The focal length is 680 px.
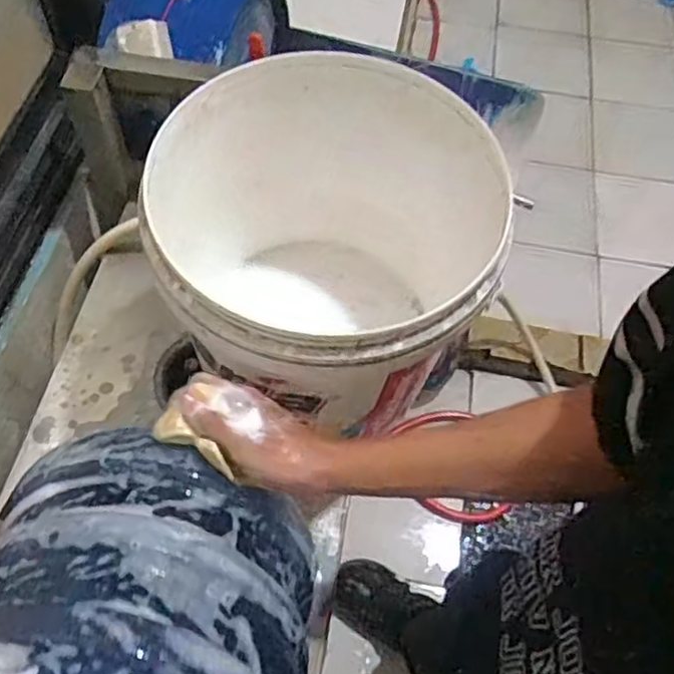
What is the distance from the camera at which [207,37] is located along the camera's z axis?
87.8cm

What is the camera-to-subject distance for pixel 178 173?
0.663 metres

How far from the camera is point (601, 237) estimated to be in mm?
1841

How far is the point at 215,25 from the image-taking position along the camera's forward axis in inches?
34.90

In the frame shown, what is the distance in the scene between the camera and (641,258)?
72.80 inches

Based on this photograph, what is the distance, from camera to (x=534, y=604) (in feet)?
1.442

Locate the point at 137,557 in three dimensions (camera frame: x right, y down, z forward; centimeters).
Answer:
(-12.8, 14.0, 43.8)

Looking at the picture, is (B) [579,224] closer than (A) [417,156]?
No

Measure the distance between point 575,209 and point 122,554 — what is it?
1687 millimetres

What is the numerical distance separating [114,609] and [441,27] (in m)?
2.303

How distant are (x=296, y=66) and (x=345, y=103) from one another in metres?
0.057

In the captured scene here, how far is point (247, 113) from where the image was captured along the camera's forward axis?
2.063ft

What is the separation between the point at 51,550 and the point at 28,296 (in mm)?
530

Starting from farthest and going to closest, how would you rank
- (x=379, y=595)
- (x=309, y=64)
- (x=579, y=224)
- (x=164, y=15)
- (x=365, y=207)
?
(x=579, y=224), (x=379, y=595), (x=164, y=15), (x=365, y=207), (x=309, y=64)

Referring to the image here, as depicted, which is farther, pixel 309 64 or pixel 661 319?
pixel 309 64

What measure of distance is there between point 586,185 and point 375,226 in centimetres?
128.4

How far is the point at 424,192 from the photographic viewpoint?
28.66 inches

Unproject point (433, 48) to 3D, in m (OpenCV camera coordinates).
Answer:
(0.332, -0.998, 2.315)

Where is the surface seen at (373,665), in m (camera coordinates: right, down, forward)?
(0.065, 0.609, 1.322)

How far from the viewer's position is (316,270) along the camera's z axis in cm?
82.8

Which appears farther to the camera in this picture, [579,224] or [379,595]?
[579,224]

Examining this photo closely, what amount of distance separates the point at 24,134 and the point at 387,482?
0.704 metres

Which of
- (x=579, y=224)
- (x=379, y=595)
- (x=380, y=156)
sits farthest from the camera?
(x=579, y=224)
